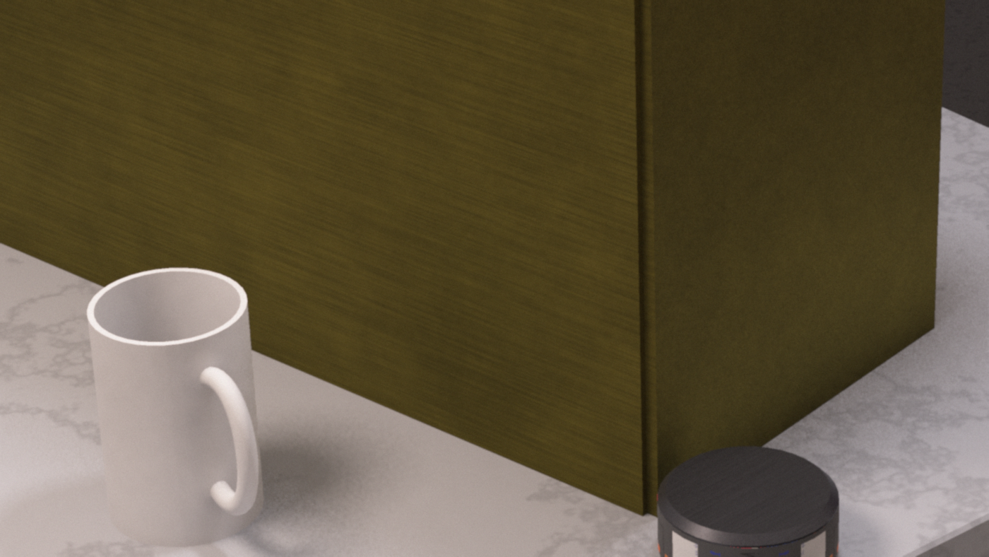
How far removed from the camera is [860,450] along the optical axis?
158.7cm

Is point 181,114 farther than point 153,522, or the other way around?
point 181,114

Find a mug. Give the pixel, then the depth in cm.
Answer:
(176,406), 149.6 cm

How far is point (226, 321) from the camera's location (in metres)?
1.545

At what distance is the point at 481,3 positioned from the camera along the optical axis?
1.479 meters

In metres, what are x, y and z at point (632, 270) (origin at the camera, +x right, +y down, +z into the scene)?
(0.064, -0.004, 1.480)

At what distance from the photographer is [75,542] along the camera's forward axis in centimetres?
153.9

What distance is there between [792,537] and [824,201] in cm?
19.2

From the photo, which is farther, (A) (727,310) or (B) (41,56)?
(B) (41,56)

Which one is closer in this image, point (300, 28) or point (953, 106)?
point (300, 28)

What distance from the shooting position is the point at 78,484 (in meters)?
1.586

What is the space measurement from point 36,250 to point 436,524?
14.52 inches

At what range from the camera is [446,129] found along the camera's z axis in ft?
5.013

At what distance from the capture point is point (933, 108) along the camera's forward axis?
5.333 ft

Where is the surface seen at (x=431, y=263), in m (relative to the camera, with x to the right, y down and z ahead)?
(-0.031, -0.007, 1.573)

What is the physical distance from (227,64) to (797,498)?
0.373 m

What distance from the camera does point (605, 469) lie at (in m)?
1.546

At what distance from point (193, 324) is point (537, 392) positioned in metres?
0.171
